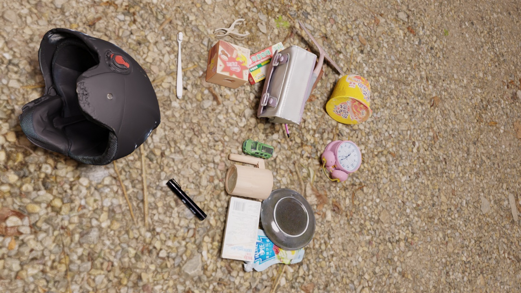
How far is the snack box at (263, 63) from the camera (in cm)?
111.0
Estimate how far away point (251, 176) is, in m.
0.958
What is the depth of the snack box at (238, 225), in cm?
97.4
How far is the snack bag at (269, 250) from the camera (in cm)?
102.1
